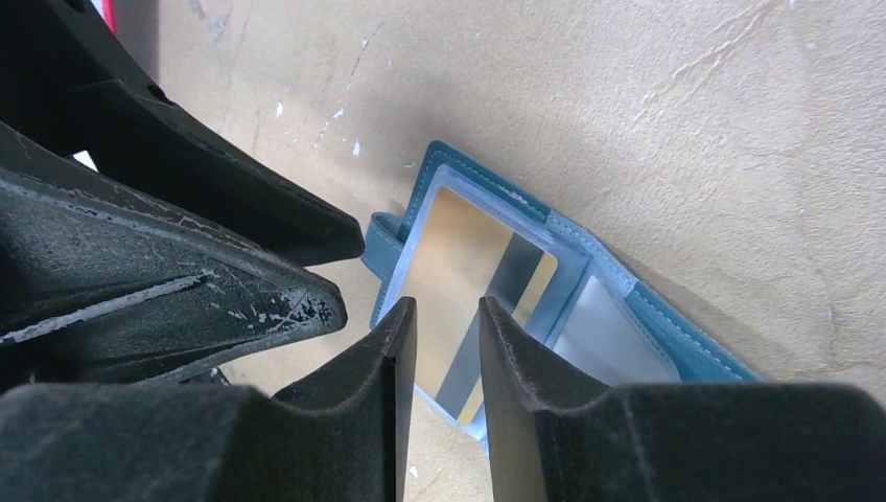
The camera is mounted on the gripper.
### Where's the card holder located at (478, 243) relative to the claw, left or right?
right

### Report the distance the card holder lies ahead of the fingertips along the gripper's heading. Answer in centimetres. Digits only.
2.6

